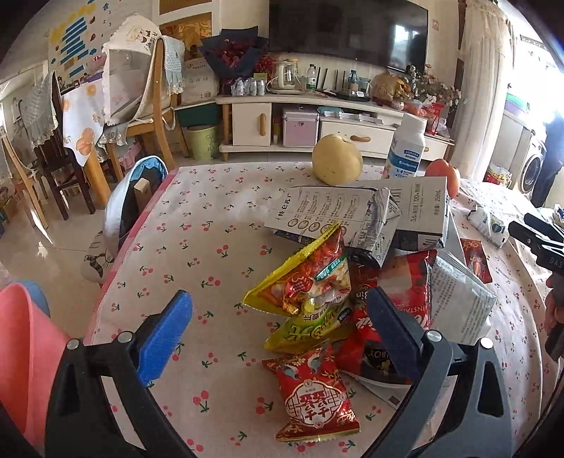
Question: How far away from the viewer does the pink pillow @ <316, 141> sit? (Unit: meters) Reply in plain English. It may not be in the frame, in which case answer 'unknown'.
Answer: unknown

Question: Tell me how far it is between the spot at pixel <396, 335> and the spot at pixel <122, 206>. (Unit: meters) Reply in plain English.
Answer: Measured in 3D, the distance from the spot at pixel <396, 335> to the spot at pixel <122, 206> is 0.41m.

Question: I'm wondering how far the spot at pixel <282, 347> is from the cherry-print tablecloth @ <197, 253>. (Unit: meters) Reply in plain English. It may not be in the frame, in which case answer 'unknown'.
Answer: The distance from the cherry-print tablecloth @ <197, 253> to the spot at pixel <282, 347> is 0.13m.

Question: Point to a red instant-noodle bag. It may not be in the frame, in which case answer 'unknown'.
Answer: <414, 286>

Question: Does the spot at pixel <215, 117> lie farther from the camera than the yellow bag @ <303, 282>? (yes/no)
It may not be in the frame, in which case answer 'unknown'.
Answer: yes

